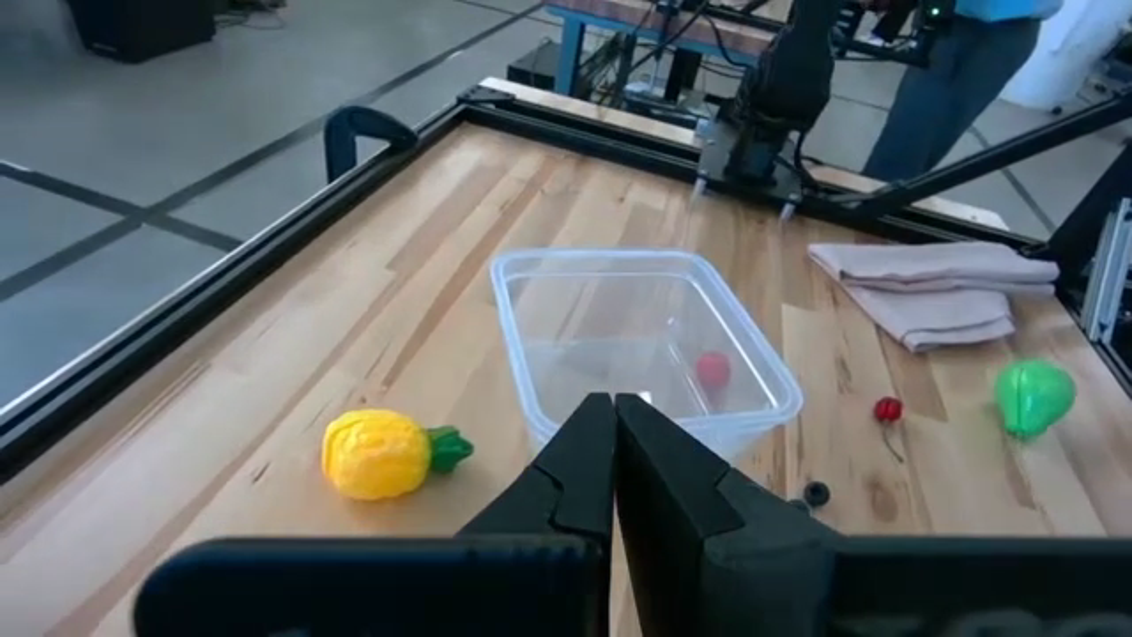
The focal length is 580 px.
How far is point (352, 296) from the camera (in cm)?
44.2
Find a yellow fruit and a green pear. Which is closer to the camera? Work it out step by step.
Yellow fruit: at (382, 452), depth ≈ 29.6 cm
Green pear: at (1035, 390), depth ≈ 42.9 cm
Comparison: 29.6 < 42.9
Closer to the camera: yellow fruit
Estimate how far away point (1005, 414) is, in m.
0.443
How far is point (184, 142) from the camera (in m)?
2.471
